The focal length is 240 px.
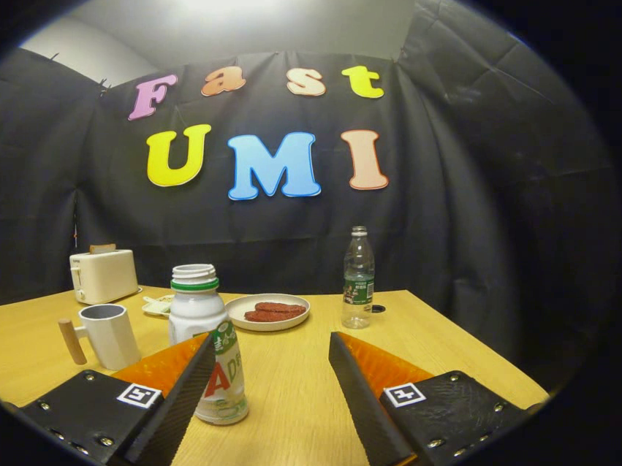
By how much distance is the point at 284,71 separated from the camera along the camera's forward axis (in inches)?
36.81

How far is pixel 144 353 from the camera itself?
291 millimetres

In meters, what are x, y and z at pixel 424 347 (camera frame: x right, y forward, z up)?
(0.202, 0.333, -0.216)

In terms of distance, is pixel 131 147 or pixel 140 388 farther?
pixel 131 147

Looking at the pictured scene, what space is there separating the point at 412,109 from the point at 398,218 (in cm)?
59.8

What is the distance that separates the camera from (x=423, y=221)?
90.4 centimetres

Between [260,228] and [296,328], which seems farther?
[260,228]

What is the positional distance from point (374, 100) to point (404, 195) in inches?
21.38

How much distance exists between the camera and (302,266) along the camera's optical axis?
3.011 ft

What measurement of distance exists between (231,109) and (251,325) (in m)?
1.022

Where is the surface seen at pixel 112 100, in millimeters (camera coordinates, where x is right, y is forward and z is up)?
(-1248, 914, 1059)

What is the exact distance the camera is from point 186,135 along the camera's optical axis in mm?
917

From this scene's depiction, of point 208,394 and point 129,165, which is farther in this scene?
point 129,165

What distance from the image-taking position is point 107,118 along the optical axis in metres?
0.911

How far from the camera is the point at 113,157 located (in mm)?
908

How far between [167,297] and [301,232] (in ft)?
1.810

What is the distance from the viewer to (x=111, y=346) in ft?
0.703
